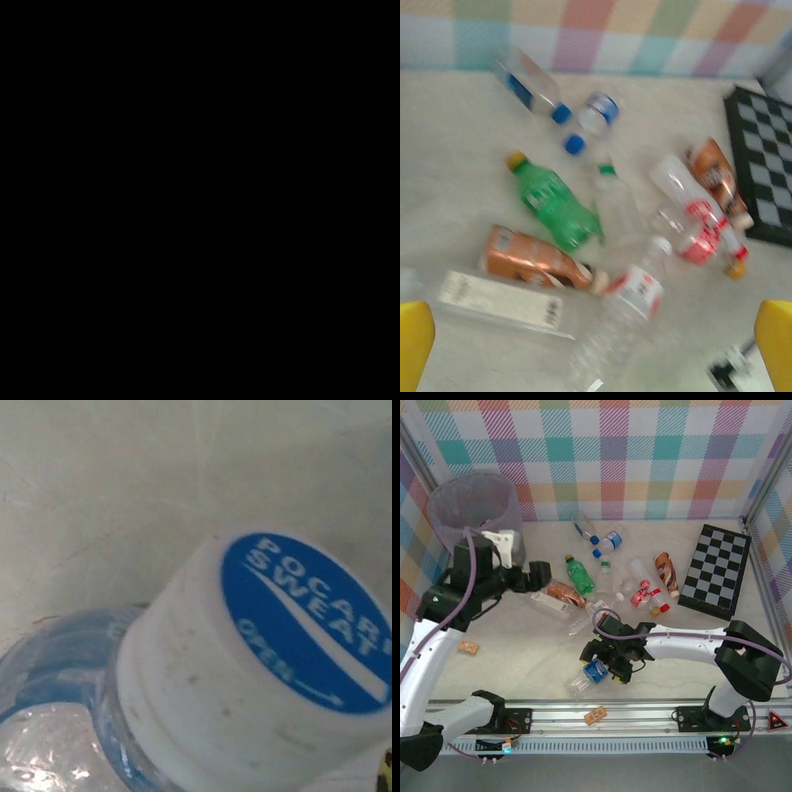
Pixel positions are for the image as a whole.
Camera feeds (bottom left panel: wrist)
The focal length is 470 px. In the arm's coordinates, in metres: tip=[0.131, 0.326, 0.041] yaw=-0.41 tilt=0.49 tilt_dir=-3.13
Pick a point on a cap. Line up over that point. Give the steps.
Cap: pixel (302, 631)
Going straight down, the gripper lands at: (195, 671)
Offset right in the picture: about 0.022 m
Offset up in the picture: about 0.051 m
Picture right, in the arm's axes = (cos(yaw), sin(yaw)) = (cos(-0.41), sin(-0.41)) = (0.917, -0.399)
Picture up, in the arm's axes = (-sin(yaw), cos(yaw)) = (0.399, 0.917)
Move = offset right * picture right + offset up * picture up = 0.022 * (0.917, -0.399) + 0.051 * (0.399, 0.917) = (0.041, 0.038) m
Target = tip + move = (0.131, 0.326) + (0.041, 0.038) = (0.172, 0.364) m
Distance to move = sqrt(0.041^2 + 0.038^2) = 0.056 m
Lined up before the move (within 0.02 m)? 0.056 >= 0.02, so no
